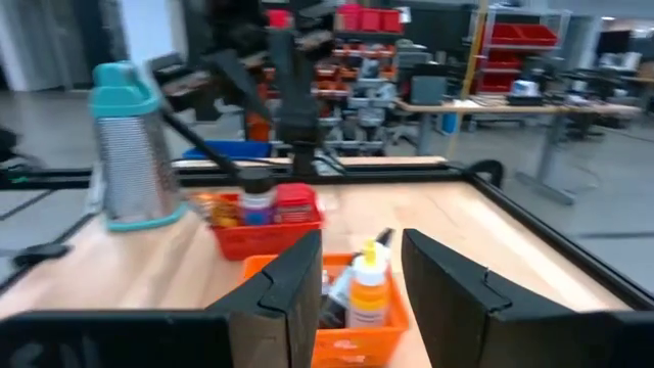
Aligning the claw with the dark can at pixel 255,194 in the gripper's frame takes 0.109 m to the left and 0.108 m down.
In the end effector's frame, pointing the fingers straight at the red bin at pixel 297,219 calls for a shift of 0.054 m to the left and 0.142 m down.
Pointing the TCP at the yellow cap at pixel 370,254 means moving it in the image down.
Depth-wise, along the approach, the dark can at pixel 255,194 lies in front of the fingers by 0.308 m.
